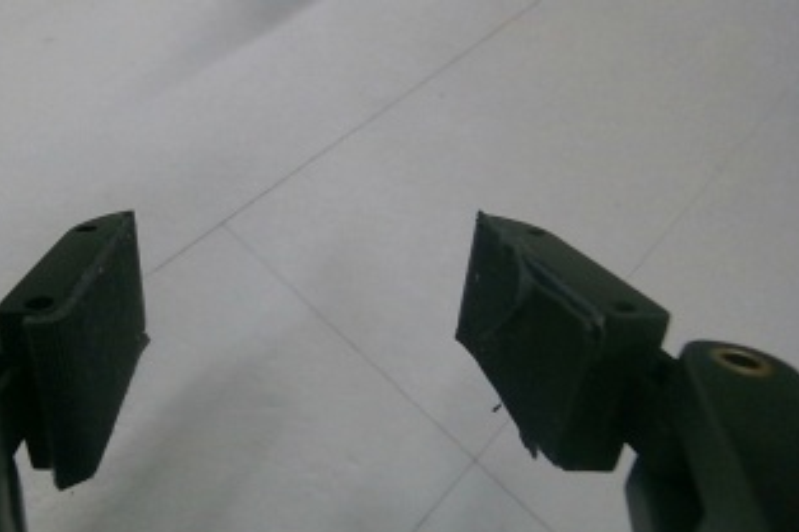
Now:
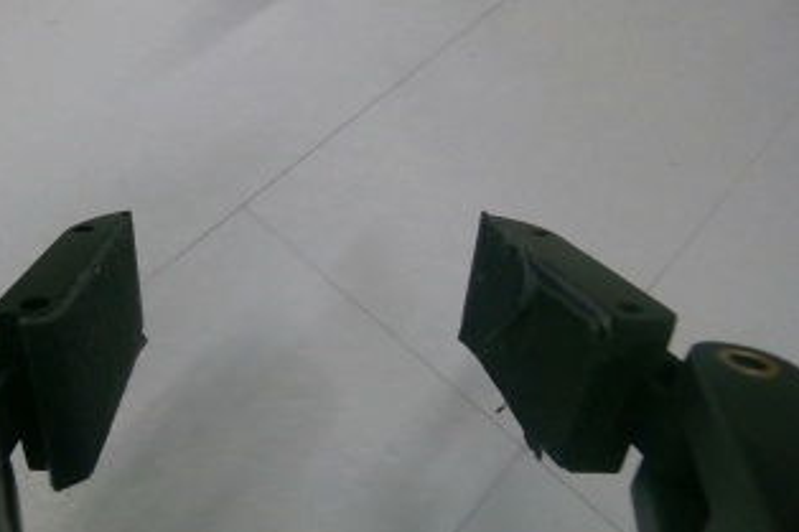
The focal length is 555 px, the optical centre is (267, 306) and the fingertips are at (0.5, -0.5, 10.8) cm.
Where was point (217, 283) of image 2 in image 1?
[194, 295]
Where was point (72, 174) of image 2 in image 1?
[60, 185]
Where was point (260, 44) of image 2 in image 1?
[247, 74]
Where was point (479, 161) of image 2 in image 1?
[445, 192]
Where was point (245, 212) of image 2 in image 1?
[224, 229]
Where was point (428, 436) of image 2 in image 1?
[386, 445]
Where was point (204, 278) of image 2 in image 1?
[183, 290]
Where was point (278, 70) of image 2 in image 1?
[262, 98]
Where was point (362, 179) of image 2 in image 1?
[335, 204]
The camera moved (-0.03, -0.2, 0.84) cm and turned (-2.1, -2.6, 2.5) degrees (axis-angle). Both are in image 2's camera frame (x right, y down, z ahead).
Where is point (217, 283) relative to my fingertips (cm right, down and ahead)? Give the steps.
Match in image 1: (194, 295)
Lens distortion: small
Corrected for the turn = (194, 295) rotated by (2.1, 2.6, -2.5) degrees = (219, 277)
Shift in y = 277 - 283 = -6 px, too small to triangulate
Depth: about 14.4 cm
Right of the camera = (x - centre x) * depth / focal length = (217 - 267) * 14.4 / 555 = -1.3 cm
Down from the camera = (y - centre y) * depth / focal length = (283 - 306) * 14.4 / 555 = -0.6 cm
From the fingertips = (right, down, depth) - fingertips = (-1.3, -0.6, 14.4) - (0.5, -0.5, 10.8) = (-1.8, -0.1, 3.6) cm
If I closed now, would that point be between the fingertips? no
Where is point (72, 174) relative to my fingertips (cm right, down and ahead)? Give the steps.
Match in image 1: (60, 185)
Lens distortion: small
Corrected for the turn = (60, 185) rotated by (2.1, 2.6, -2.5) degrees = (81, 174)
Shift in x = 81 - 72 = 9 px, too small to triangulate
Depth: about 15.9 cm
Right of the camera = (x - centre x) * depth / focal length = (72 - 267) * 15.9 / 555 = -5.6 cm
Down from the camera = (y - centre y) * depth / focal length = (174 - 306) * 15.9 / 555 = -3.8 cm
From the fingertips = (right, down, depth) - fingertips = (-5.6, -3.8, 15.9) - (0.5, -0.5, 10.8) = (-6.1, -3.3, 5.1) cm
If I closed now, would that point be between the fingertips? no
